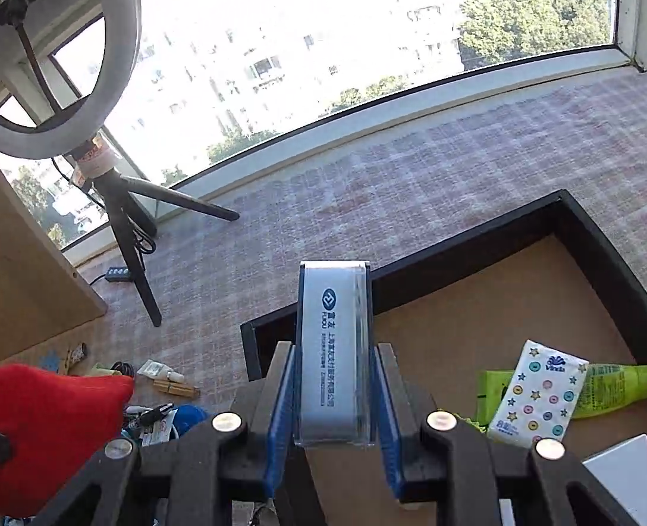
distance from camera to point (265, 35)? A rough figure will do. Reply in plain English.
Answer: The camera is separated from point (265, 35) by 42 cm.
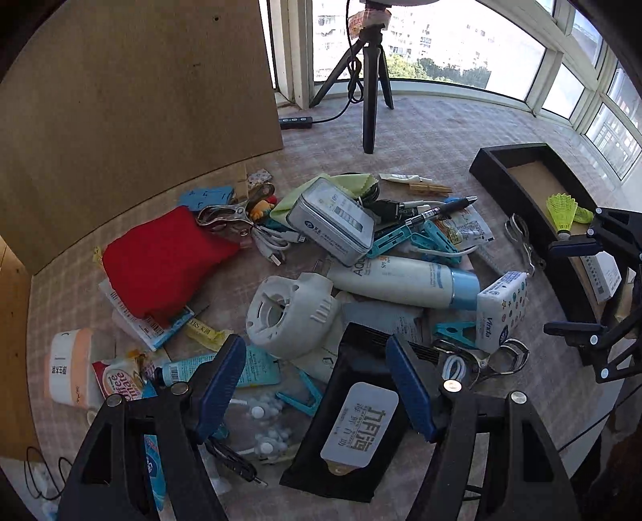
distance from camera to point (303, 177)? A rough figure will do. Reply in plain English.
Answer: The camera is separated from point (303, 177) by 28 cm.
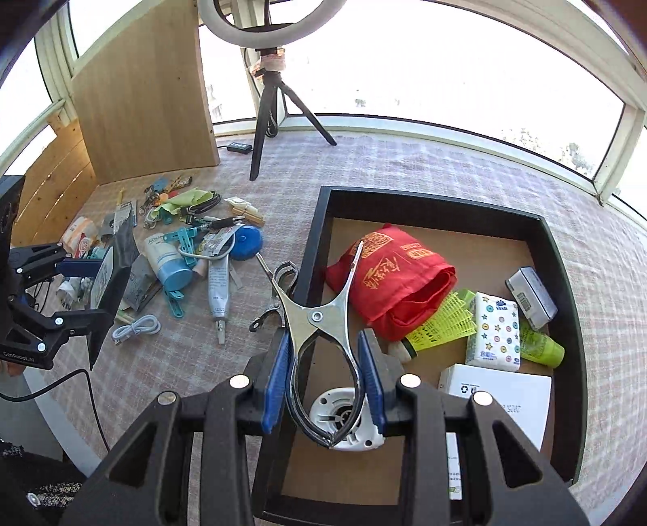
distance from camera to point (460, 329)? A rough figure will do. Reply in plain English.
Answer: The camera is separated from point (460, 329) by 20 cm.
